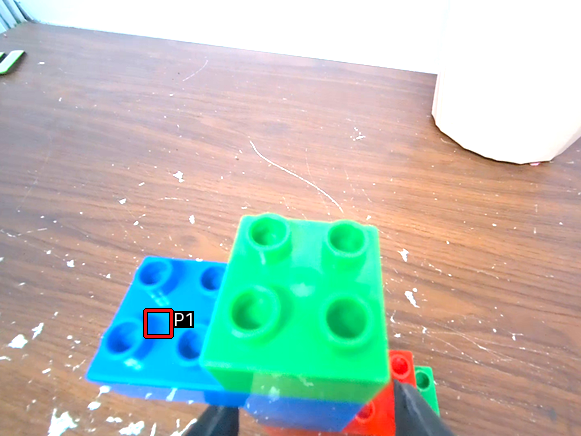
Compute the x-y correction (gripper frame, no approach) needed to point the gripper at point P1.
The offset is 3.9 cm to the left and 4.1 cm up.
